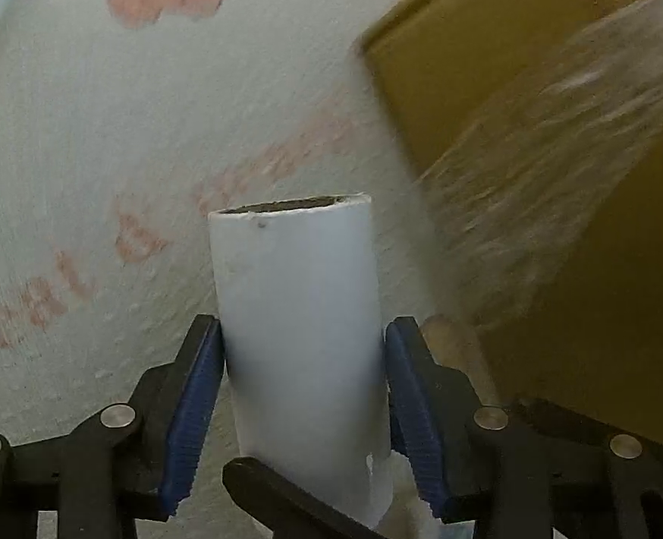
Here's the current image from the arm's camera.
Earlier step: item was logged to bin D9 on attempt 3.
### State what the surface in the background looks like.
Pale, with faded red lettering

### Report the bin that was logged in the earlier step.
Bin D9

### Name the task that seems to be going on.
Gripping a white tube

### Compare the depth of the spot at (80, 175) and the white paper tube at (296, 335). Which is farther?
The spot at (80, 175)

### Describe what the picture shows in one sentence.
A black gripper with blue pads holds a hollow white tube above a pale surface with faded red lettering, next to a brown object partly covered by clear plastic.

